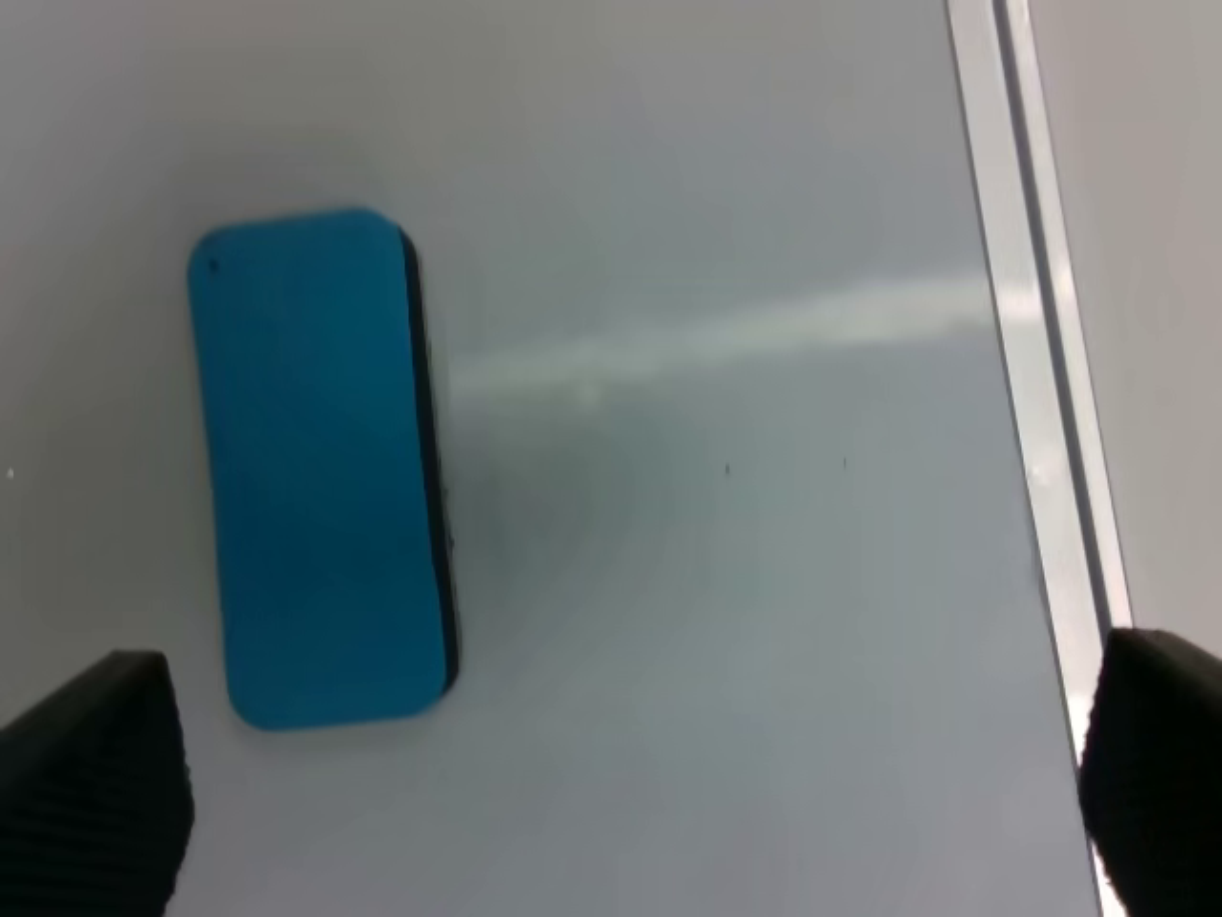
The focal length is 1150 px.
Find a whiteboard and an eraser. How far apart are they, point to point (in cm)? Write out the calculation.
Whiteboard: pixel (621, 805), depth ≈ 25.1 cm
Eraser: pixel (327, 469), depth ≈ 25.8 cm
Difference in the image plane ≈ 9.8 cm
Depth difference = 25.8 - 25.1 = 0.7 cm
Straight-line distance = √(difference in the image plane² + depth difference²) = √(9.8² + 0.7²) = 9.8 cm
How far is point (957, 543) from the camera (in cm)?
24.5
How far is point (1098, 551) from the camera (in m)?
0.242
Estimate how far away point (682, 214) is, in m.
0.257
